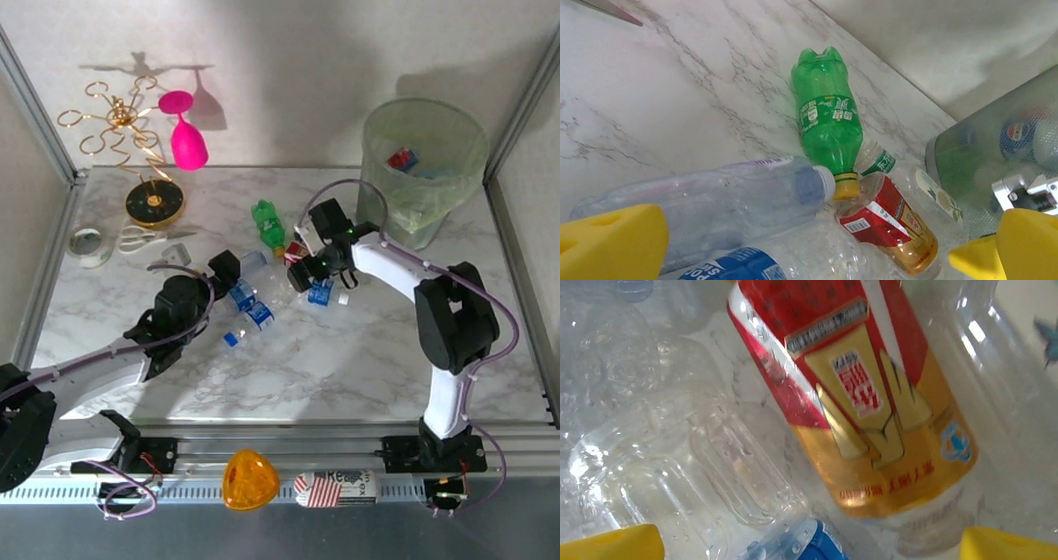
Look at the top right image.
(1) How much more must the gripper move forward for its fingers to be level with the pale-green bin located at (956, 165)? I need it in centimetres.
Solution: 31.0 cm
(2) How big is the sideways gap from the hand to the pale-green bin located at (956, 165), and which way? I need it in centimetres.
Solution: right by 17.5 cm
